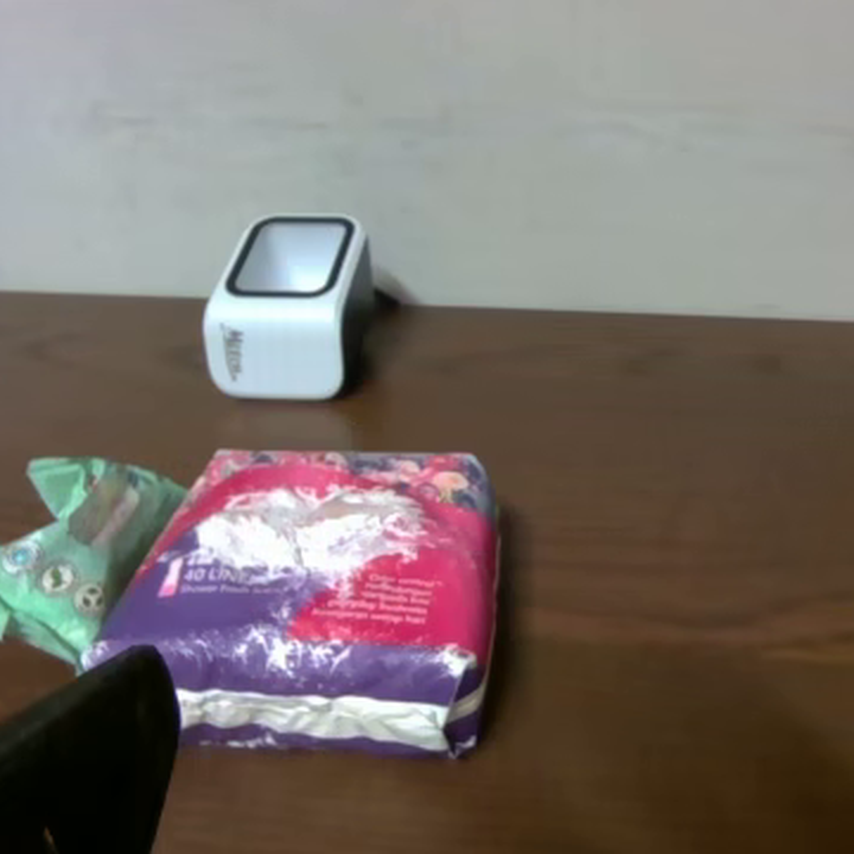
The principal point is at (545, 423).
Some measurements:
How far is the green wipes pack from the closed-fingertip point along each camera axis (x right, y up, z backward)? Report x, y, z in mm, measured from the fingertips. (-192, -26, -195)
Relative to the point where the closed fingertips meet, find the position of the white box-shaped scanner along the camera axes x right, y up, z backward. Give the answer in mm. (-154, 110, -375)
